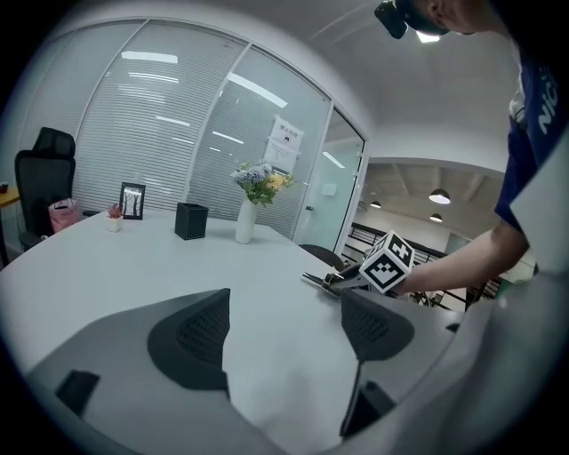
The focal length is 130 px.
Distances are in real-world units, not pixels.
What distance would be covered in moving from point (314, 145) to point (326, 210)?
886 millimetres

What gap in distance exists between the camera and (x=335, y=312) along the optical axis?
0.270 metres

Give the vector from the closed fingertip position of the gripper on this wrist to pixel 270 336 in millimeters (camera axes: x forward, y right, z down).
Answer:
(70, -33, 122)

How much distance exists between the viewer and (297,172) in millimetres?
1286

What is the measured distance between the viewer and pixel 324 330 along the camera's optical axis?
0.703ft

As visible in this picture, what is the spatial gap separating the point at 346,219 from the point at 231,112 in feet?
6.468

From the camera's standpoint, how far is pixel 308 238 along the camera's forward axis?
1810mm

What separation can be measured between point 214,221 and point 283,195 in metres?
0.727

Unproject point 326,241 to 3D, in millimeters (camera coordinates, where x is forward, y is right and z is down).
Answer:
(2038, 625, 218)

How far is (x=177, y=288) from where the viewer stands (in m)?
0.207

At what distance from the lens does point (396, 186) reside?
117.48 inches

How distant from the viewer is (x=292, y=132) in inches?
44.15

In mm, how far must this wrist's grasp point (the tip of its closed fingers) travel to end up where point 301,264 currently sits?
404

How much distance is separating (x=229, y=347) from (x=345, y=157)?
218.6cm

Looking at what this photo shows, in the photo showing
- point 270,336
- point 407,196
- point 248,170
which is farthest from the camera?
point 407,196

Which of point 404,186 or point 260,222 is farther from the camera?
point 404,186

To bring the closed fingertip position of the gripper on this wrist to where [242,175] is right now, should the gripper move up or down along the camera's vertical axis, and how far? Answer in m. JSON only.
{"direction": "up", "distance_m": 0.234}

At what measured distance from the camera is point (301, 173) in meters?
1.316

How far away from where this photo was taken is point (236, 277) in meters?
0.312

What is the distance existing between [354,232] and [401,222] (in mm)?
1391

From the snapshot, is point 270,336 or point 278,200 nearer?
point 270,336

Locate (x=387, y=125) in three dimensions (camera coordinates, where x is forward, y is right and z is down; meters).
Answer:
(1.626, 1.698, -1.721)

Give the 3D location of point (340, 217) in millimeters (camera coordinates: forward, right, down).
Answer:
(2017, 836, -157)

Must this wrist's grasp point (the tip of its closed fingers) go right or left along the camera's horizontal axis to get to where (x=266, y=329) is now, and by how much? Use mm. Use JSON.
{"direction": "left", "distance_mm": 42}

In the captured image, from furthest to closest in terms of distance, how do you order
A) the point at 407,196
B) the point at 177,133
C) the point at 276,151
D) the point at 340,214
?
the point at 407,196
the point at 340,214
the point at 276,151
the point at 177,133

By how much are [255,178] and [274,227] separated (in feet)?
2.951

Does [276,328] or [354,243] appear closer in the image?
[276,328]
